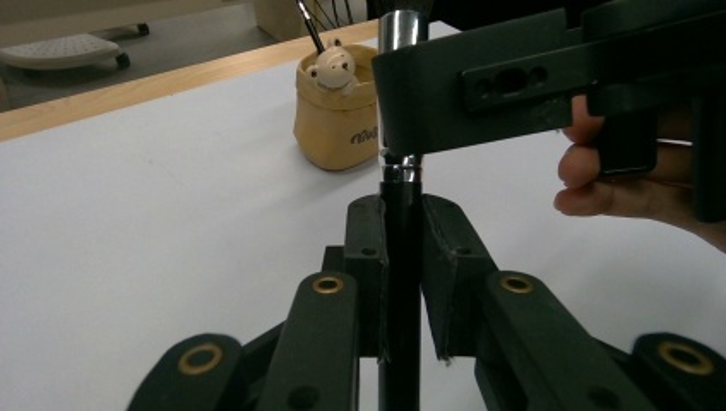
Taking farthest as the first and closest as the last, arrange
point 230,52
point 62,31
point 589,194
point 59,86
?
point 230,52 → point 59,86 → point 62,31 → point 589,194

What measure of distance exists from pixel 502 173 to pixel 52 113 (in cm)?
45.9

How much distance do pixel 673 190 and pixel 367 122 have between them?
194 mm

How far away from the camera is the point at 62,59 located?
1.453 m

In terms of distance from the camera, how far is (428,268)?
84mm

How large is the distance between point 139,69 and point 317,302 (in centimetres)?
189.7

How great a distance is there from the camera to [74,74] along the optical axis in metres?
1.545

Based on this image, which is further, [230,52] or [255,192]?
[230,52]

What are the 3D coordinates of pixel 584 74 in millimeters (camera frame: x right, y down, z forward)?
(41, -24, 68)

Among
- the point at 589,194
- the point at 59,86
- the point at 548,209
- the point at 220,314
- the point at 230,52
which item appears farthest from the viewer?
the point at 230,52

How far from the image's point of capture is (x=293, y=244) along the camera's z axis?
26.2 cm

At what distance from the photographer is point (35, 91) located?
1444 mm

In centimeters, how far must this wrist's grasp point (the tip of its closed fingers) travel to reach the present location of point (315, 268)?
14.8

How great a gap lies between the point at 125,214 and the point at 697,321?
39.5 centimetres

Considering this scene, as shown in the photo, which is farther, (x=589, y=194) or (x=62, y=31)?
(x=62, y=31)

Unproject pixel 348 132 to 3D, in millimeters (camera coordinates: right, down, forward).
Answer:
(-10, -55, 288)

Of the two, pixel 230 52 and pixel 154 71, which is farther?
pixel 230 52

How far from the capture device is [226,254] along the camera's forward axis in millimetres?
254

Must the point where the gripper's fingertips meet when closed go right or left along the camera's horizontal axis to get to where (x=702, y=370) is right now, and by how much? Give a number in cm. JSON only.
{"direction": "right", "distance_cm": 3.6}

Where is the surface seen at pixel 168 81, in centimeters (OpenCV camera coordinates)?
(-23.2, -14.7, 44.2)

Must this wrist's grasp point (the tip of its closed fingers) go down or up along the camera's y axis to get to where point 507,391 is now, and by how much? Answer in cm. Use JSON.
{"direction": "down", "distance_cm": 2.5}

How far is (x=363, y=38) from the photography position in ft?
1.796

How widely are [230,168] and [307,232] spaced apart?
98 mm

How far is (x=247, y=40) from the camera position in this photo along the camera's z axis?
183.9 centimetres

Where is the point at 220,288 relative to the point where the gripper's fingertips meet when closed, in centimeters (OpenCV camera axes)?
(-10.1, 4.7, 12.3)

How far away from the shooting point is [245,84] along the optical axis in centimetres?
41.0

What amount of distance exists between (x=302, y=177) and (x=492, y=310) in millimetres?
260
